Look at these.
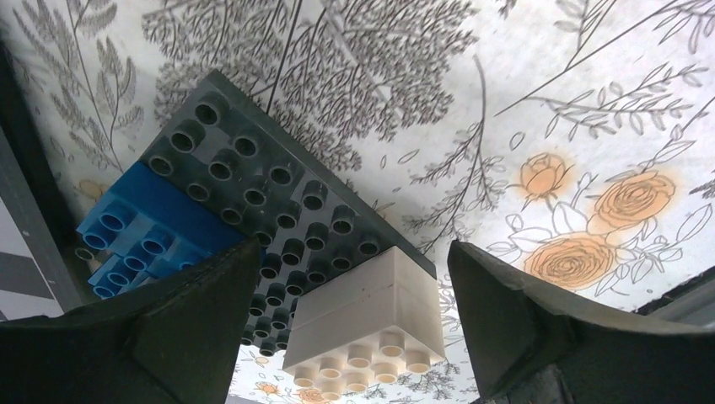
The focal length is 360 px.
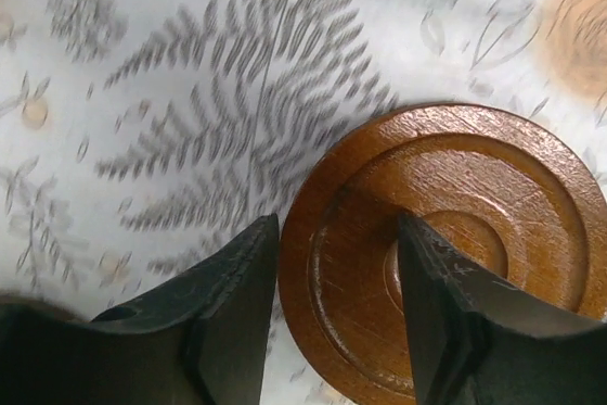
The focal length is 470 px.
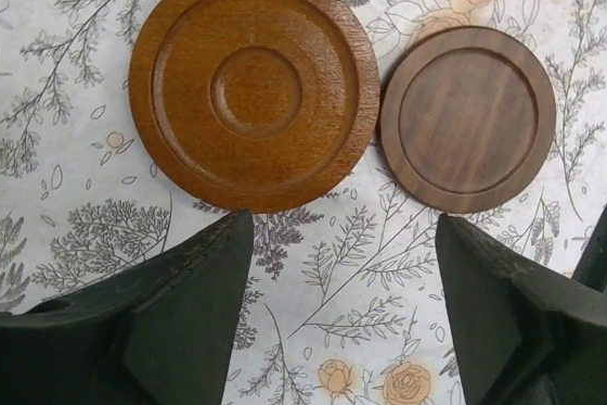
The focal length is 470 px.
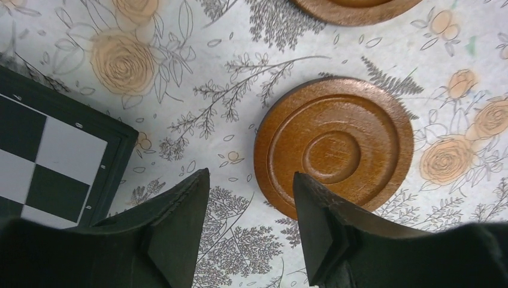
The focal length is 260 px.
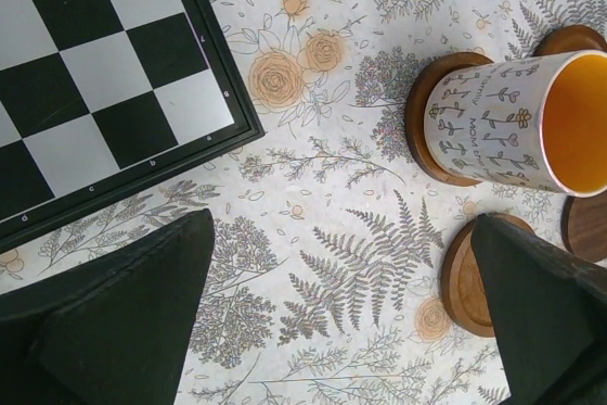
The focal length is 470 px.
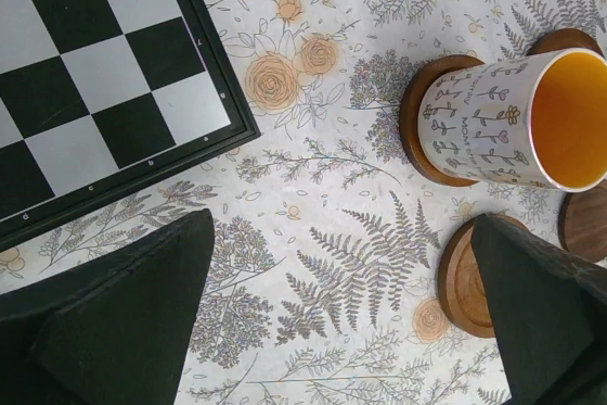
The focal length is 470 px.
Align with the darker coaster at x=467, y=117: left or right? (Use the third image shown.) Right for the darker coaster at x=467, y=117.
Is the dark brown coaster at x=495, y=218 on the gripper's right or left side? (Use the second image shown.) Confirmed: right.
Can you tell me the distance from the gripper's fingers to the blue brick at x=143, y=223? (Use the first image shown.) 7.9 cm, roughly.
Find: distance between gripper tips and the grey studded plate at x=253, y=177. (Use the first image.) It measures 5.0 cm.
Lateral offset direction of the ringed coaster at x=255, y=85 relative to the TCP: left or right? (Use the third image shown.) left
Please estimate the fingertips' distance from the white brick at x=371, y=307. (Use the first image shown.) I estimate 2.4 cm.
